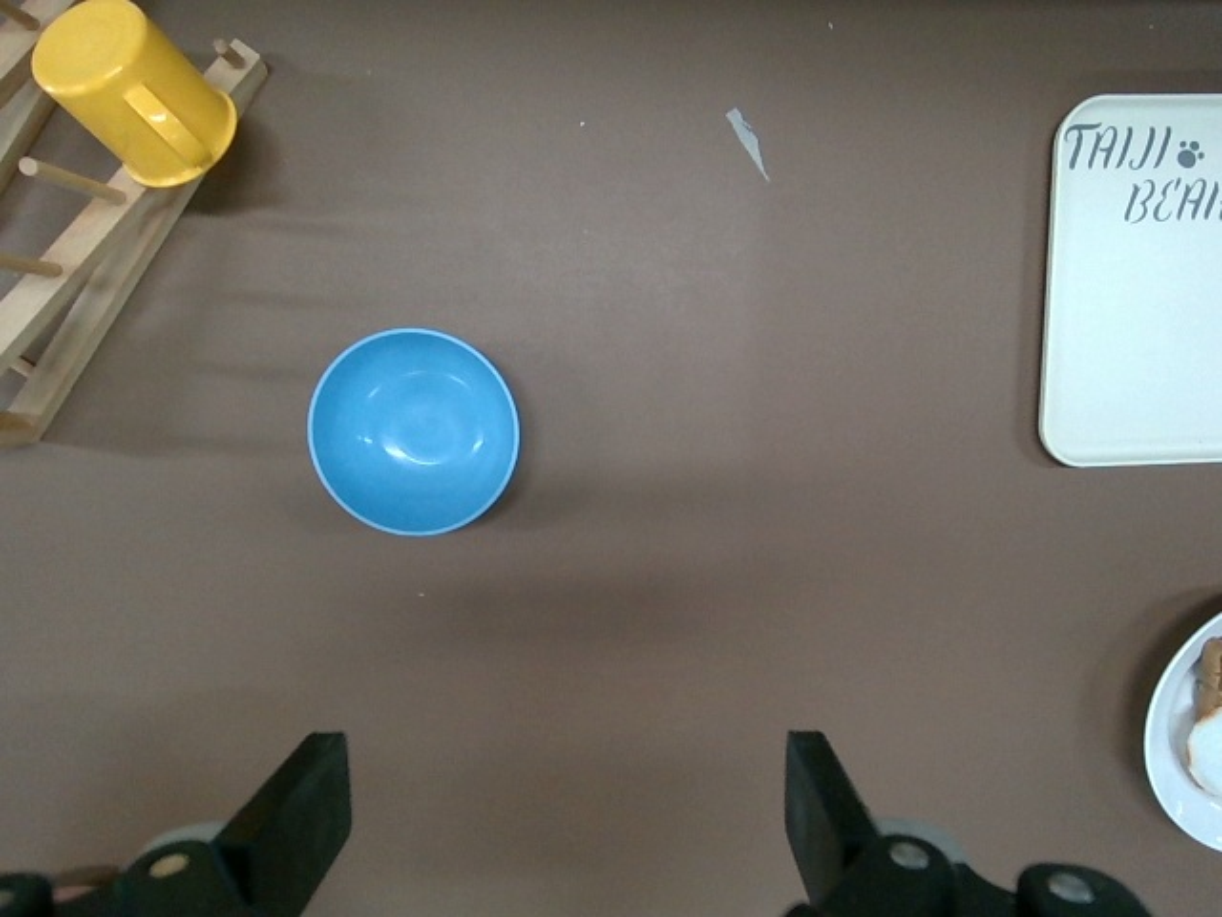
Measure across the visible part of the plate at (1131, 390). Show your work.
Physical size ≈ 26.6 cm
Edge pixels: (1131, 96), (1131, 465)
Apparent size = 465 - 96 = 369 px
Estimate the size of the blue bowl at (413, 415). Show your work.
Physical size ≈ 13.5 cm
Edge pixels: (308, 432), (518, 432)
Apparent size = 518 - 308 = 210 px
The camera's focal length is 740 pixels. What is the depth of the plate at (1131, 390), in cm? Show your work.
Distance from the camera = focal length · physical size / apparent size = 740 · 26.6 / 369 = 53.3 cm
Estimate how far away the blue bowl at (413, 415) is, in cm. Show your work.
Distance from the camera = focal length · physical size / apparent size = 740 · 13.5 / 210 = 47.6 cm
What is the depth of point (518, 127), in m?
0.503
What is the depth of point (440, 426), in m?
0.518
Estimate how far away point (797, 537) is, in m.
0.554
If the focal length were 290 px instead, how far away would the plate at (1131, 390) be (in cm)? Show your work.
Distance from the camera = focal length · physical size / apparent size = 290 · 26.6 / 369 = 20.9 cm
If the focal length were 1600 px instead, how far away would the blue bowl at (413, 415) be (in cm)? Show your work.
Distance from the camera = focal length · physical size / apparent size = 1600 · 13.5 / 210 = 102.9 cm
